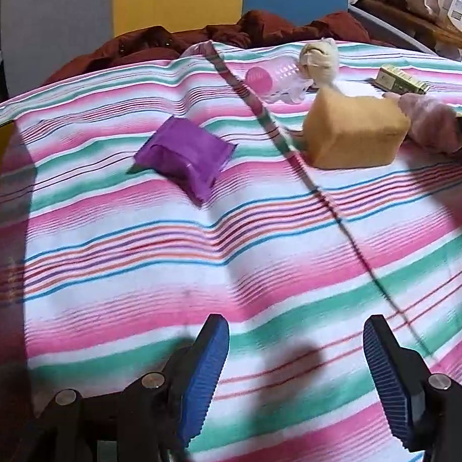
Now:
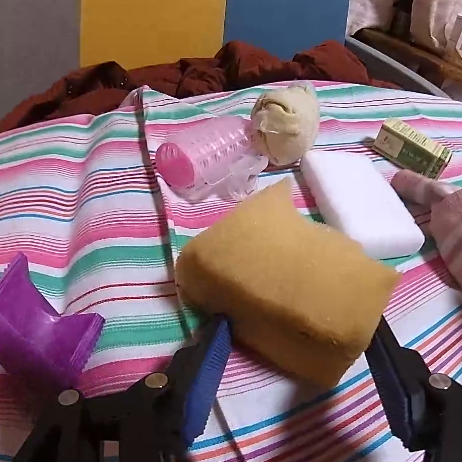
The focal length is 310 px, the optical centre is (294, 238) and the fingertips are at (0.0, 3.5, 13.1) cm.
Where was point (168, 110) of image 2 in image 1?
[237, 54]
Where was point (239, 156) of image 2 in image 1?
[295, 78]
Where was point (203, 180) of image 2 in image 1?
[275, 91]
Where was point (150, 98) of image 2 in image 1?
[220, 47]
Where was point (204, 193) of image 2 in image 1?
[275, 98]
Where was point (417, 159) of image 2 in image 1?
[404, 90]
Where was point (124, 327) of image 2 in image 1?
[247, 150]
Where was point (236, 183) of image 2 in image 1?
[294, 92]
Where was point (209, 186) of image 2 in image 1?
[278, 94]
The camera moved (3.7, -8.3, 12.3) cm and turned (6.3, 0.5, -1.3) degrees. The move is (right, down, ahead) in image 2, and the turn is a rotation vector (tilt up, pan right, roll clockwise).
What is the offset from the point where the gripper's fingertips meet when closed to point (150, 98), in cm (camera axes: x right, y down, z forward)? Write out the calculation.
Match in image 1: (220, 47)
Lens distortion: too large to triangulate
Depth ≈ 23.9 cm
Right of the camera ≈ -13.1 cm
Down from the camera ≈ -12.7 cm
Offset = (right, down, depth) − fingertips = (-13.1, -12.7, 23.9) − (0.0, 3.5, 13.1) = (-13.1, -16.2, 10.8) cm
Between the fingers? no
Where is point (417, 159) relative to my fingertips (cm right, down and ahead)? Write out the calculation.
Match in image 1: (404, 90)
Lens distortion: too large to triangulate
Depth ≈ 26.6 cm
Right of the camera ≈ 11.4 cm
Down from the camera ≈ -7.3 cm
Offset = (right, down, depth) − fingertips = (11.4, -7.3, 26.6) − (0.0, 3.5, 13.1) = (11.4, -10.8, 13.5) cm
Between the fingers? no
